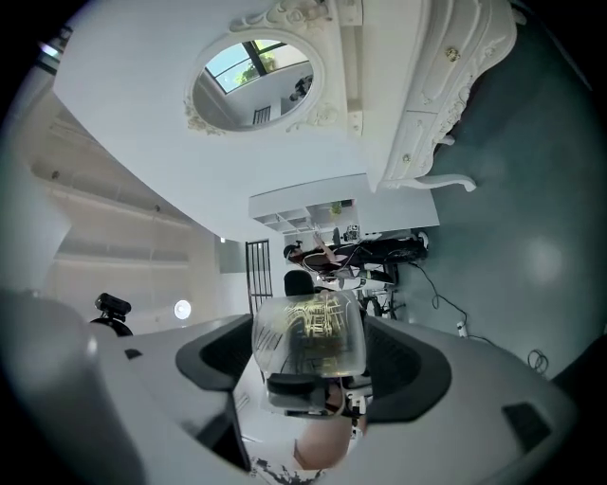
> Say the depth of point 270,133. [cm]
72.1
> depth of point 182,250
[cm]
328.1
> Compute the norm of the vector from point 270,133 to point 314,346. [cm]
99.5
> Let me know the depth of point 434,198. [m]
1.096
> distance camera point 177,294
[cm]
294.9
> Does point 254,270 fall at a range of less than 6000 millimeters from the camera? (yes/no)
yes
